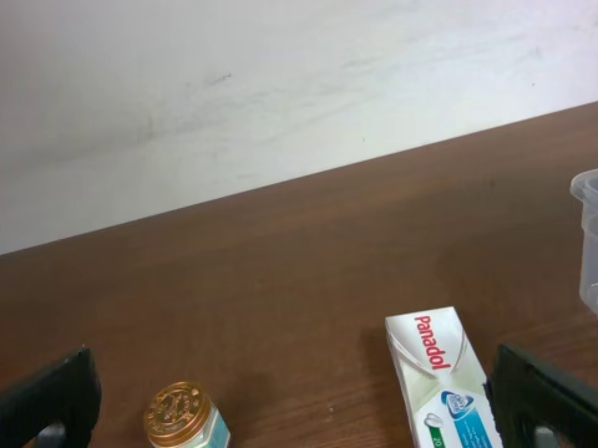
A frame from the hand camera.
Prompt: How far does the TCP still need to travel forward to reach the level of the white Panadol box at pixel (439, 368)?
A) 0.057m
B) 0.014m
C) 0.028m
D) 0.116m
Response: D)

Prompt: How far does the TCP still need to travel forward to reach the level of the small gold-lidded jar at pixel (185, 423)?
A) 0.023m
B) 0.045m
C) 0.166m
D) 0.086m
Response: D)

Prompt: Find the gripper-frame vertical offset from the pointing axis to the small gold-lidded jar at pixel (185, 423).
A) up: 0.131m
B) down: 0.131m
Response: B)

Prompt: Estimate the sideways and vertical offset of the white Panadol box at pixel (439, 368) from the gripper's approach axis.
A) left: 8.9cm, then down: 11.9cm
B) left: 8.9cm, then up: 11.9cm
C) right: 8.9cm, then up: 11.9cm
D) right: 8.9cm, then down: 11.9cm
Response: D)

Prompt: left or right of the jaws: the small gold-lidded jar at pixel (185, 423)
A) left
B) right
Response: A)

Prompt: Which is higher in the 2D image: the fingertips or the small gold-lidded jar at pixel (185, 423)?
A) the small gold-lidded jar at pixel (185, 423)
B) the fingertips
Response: B)

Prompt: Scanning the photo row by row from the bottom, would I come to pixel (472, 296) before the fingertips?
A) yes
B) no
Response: B)

